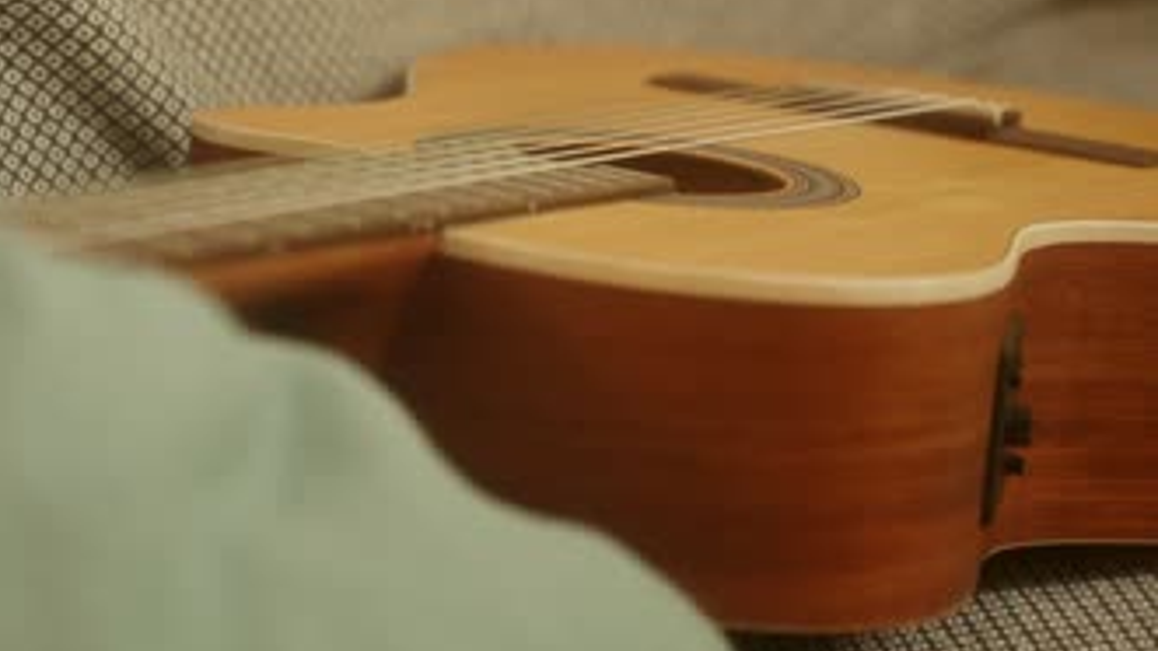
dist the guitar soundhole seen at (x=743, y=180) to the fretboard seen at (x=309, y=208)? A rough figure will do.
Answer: 31 centimeters
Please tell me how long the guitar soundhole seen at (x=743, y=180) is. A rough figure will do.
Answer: 11 centimeters
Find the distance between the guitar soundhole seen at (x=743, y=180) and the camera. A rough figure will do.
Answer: 130 centimeters
